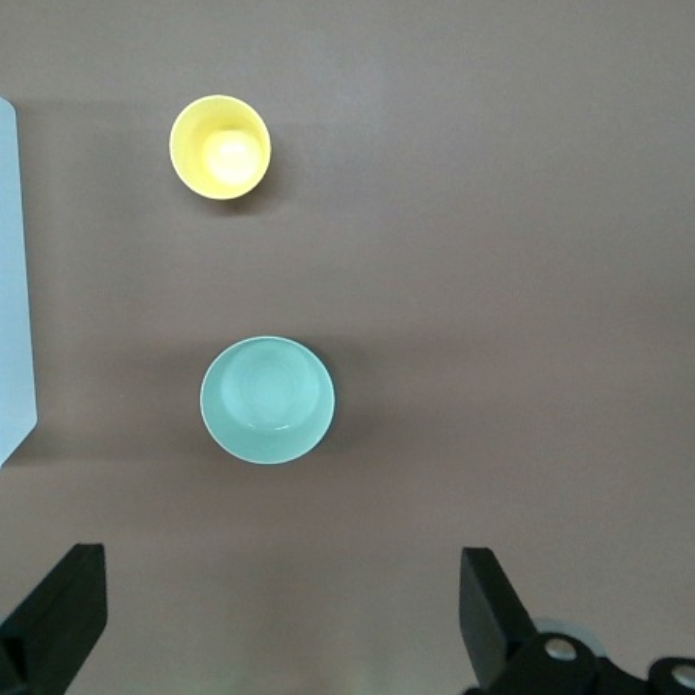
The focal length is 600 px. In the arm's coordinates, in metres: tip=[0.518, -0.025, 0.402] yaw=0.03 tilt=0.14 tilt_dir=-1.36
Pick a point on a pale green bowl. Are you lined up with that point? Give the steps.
Pale green bowl: at (267, 401)
Going straight down, the gripper lands at: (301, 296)
Error right in the picture ~ -0.035 m
Error up in the picture ~ -0.099 m
Picture right, in the arm's axes = (cos(yaw), sin(yaw)) = (cos(0.03), sin(0.03)) = (1.000, 0.030)
Picture up, in the arm's axes = (-sin(yaw), cos(yaw)) = (-0.030, 1.000)
Move = error right * picture right + error up * picture up = -0.035 * (1.000, 0.030) + (-0.099) * (-0.030, 1.000) = (-0.032, -0.100) m
New position = tip + move = (0.518, -0.025) + (-0.032, -0.100) = (0.486, -0.125) m
Length of the move = sqrt((-0.032)**2 + (-0.100)**2) = 0.105 m
Lined up (within 0.02 m)? 0.105 >= 0.02, so no
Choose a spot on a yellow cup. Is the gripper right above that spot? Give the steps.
Yellow cup: at (221, 148)
Going straight down, the gripper lands at: (301, 296)
Error right in the picture ~ -0.068 m
Error up in the picture ~ 0.134 m
Picture right, in the arm's axes = (cos(yaw), sin(yaw)) = (cos(0.03), sin(0.03)) = (1.000, 0.030)
Picture up, in the arm's axes = (-sin(yaw), cos(yaw)) = (-0.030, 1.000)
Move = error right * picture right + error up * picture up = -0.068 * (1.000, 0.030) + 0.134 * (-0.030, 1.000) = (-0.072, 0.132) m
New position = tip + move = (0.518, -0.025) + (-0.072, 0.132) = (0.446, 0.107) m
Length of the move = sqrt((-0.072)**2 + 0.132**2) = 0.150 m
Lined up (within 0.02 m)? 0.150 >= 0.02, so no
